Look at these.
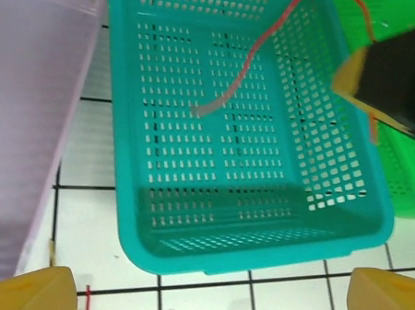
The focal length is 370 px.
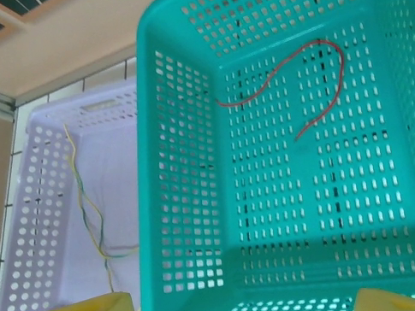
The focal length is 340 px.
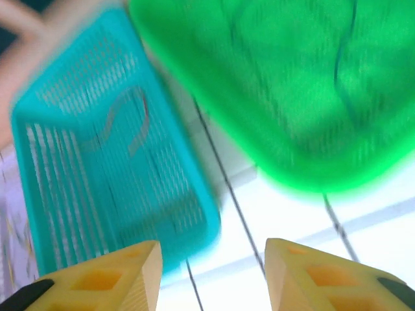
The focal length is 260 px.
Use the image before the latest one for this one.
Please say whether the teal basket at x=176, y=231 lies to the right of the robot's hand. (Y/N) N
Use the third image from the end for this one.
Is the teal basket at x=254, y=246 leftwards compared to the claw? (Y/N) N
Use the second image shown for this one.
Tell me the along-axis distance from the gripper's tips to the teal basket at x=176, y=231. 204 millimeters
